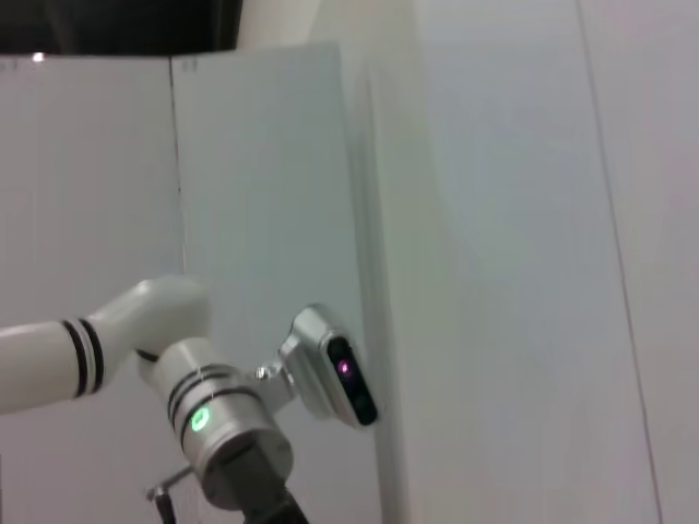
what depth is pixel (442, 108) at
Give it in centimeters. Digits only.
90.4
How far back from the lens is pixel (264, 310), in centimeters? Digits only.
131.1
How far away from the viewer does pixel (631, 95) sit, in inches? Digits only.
21.8
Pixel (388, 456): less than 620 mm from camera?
no
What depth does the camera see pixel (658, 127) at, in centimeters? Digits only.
52.9
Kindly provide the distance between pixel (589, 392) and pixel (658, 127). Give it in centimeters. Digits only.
25.2
